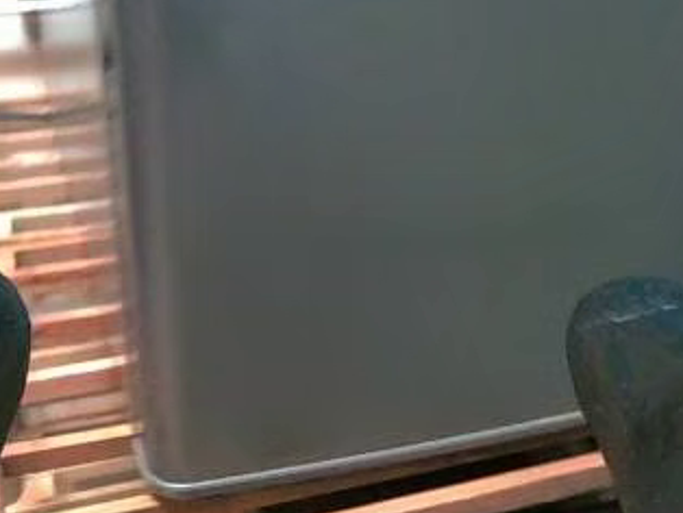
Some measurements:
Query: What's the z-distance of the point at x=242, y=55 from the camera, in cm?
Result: The camera is 26 cm from the point at x=242, y=55.
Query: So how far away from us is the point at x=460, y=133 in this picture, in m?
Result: Somewhere near 0.30 m.
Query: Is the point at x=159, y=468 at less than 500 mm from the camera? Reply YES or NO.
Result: YES
